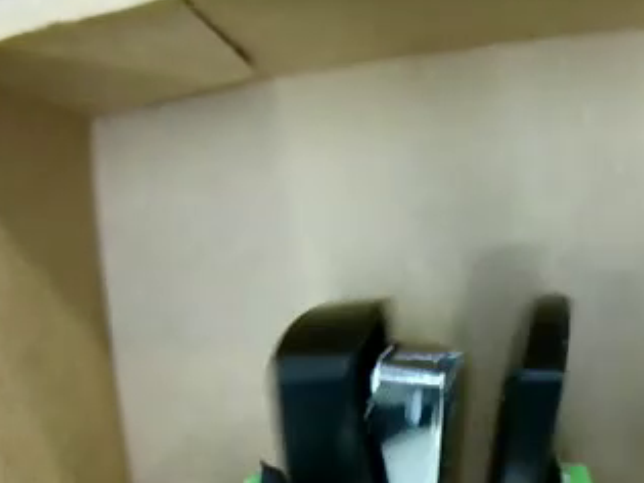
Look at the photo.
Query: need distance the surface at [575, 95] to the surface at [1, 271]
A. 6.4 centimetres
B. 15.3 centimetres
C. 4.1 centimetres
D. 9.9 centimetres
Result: B
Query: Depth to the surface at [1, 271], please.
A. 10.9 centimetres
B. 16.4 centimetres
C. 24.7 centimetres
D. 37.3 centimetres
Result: B
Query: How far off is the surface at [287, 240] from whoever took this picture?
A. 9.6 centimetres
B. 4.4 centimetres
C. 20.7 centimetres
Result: C
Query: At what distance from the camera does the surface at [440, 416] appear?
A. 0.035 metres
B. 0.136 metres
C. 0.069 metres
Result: B
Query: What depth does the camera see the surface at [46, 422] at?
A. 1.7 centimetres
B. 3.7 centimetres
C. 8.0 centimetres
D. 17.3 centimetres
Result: D
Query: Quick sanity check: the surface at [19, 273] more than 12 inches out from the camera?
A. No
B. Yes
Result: A
